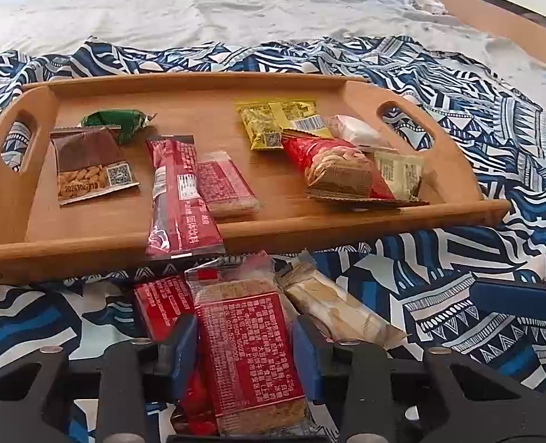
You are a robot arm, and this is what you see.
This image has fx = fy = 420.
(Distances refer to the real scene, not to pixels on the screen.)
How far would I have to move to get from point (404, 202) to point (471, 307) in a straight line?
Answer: From point (404, 202) to point (471, 307) it is 8.3 centimeters.
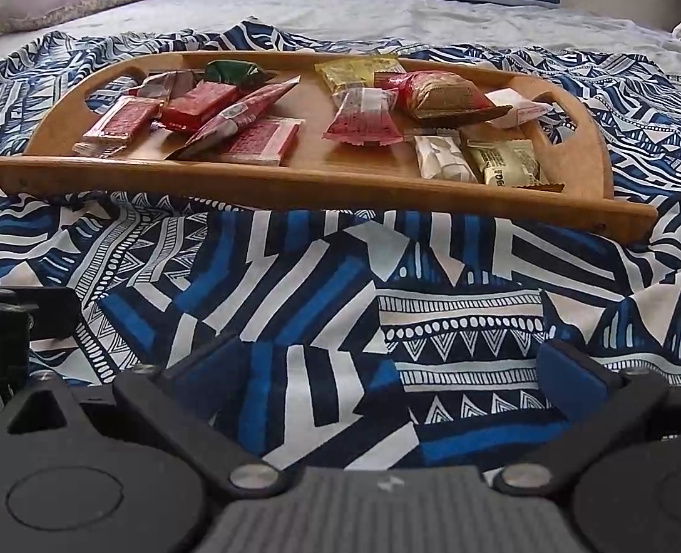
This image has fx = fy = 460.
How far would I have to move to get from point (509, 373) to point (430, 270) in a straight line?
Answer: From point (509, 373) to point (430, 270) it is 5.8 centimeters.
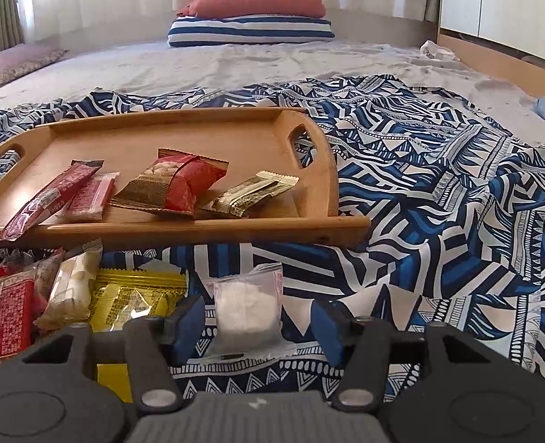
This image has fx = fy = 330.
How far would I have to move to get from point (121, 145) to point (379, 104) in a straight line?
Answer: From point (121, 145) to point (379, 104) it is 37.9 centimeters.
